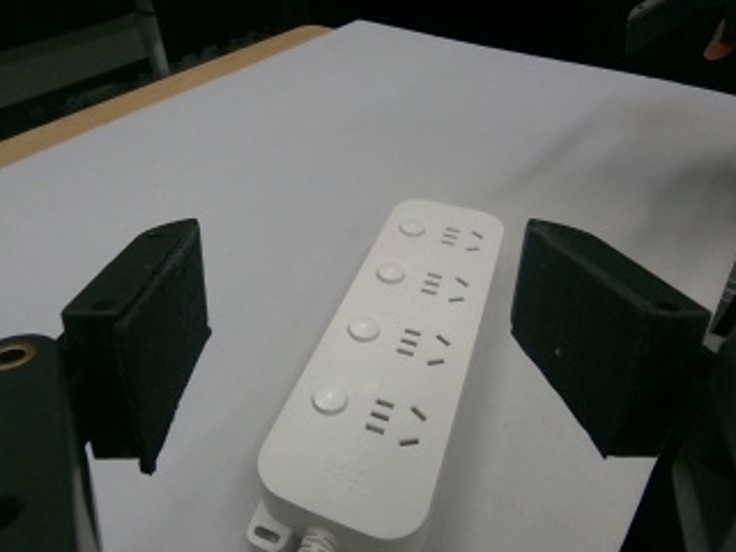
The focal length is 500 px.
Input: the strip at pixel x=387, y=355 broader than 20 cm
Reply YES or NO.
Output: NO
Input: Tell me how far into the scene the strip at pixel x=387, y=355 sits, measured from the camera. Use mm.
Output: Somewhere near 229 mm.
